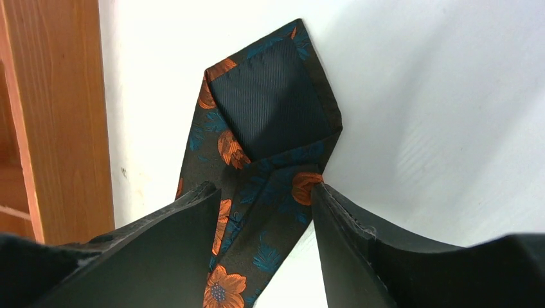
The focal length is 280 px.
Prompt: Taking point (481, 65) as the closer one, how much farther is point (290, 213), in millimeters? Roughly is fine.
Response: Around 33 millimeters, I think.

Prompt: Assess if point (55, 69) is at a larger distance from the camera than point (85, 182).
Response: no

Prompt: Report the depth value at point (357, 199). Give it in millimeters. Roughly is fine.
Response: I'd say 148 millimeters.

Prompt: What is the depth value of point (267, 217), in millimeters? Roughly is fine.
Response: I'd say 153 millimeters.

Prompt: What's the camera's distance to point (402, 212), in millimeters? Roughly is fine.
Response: About 143 millimeters from the camera.

